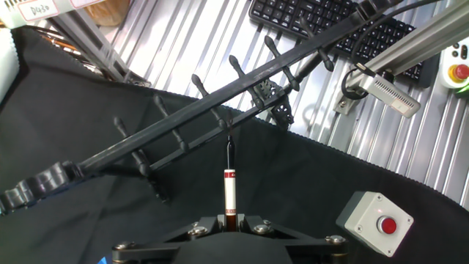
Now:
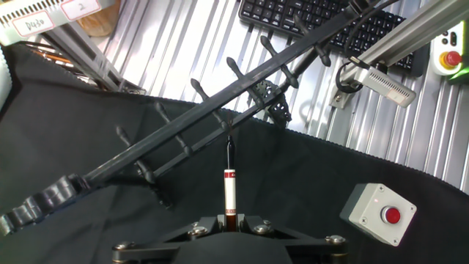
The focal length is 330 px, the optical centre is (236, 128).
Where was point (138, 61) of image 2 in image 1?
[145, 53]
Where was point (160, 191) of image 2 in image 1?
[157, 184]
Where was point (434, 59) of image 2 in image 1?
[442, 71]
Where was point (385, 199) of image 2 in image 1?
[382, 209]
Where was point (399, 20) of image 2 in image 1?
[410, 29]
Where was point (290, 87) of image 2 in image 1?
[293, 90]
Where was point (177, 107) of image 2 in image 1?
[180, 102]
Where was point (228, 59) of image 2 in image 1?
[230, 56]
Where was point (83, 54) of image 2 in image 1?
[90, 43]
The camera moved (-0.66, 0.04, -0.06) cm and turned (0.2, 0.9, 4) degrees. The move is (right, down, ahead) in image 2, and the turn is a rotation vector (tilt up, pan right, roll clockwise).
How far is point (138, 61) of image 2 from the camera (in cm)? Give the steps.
In image 1: (145, 53)
Lens distortion: small
With the camera's turn undone = (145, 53) rotated by (-0.2, -0.9, -4) degrees = (134, 61)
Disparity in x = 134 − 138 = -4 px, too small to triangulate
Estimated depth ≈ 62.3 cm
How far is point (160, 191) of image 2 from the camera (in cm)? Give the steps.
In image 1: (157, 184)
Lens distortion: small
With the camera's turn undone = (157, 184) rotated by (-0.2, -0.9, -4) degrees = (156, 191)
Disparity in x = 156 − 160 = -4 px, too small to triangulate
Estimated depth ≈ 54.9 cm
